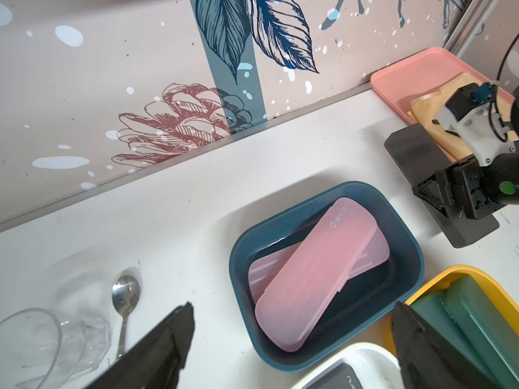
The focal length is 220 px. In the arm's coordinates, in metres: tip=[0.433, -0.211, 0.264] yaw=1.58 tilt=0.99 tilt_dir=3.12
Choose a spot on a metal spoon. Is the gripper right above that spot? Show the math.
Metal spoon: pixel (125, 296)
Where the gripper would land: (286, 320)
Gap right in the picture: about -0.224 m
Gap up in the picture: about 0.028 m
Picture right, in the arm's axes = (cos(yaw), sin(yaw)) = (cos(1.58), sin(1.58)) = (-0.009, 1.000)
Picture up, in the arm's axes = (-sin(yaw), cos(yaw)) = (-1.000, -0.009)
Move = gap right * picture right + gap up * picture up = -0.224 * (-0.009, 1.000) + 0.028 * (-1.000, -0.009) = (-0.026, -0.224) m
Target = tip + move = (0.433, -0.211) + (-0.026, -0.224) = (0.407, -0.435) m
Distance to move = sqrt((-0.026)^2 + (-0.224)^2) = 0.226 m
Lined up (within 0.02 m)? 0.226 >= 0.02, so no
